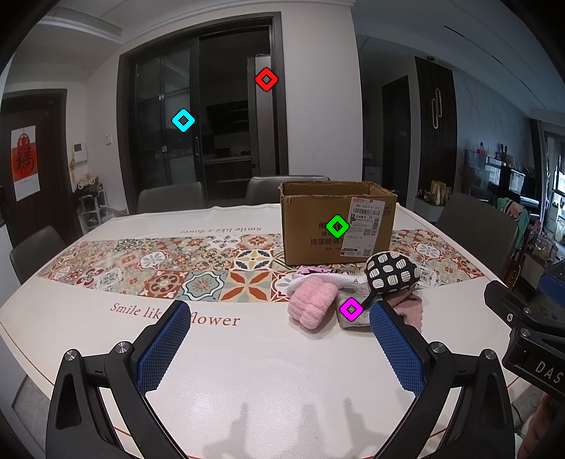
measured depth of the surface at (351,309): 29.1 centimetres
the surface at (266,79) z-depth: 144.6 centimetres
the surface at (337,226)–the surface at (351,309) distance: 17.8 centimetres
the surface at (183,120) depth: 154.8 centimetres
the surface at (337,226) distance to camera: 41.6 centimetres
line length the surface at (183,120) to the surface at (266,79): 78.7 centimetres
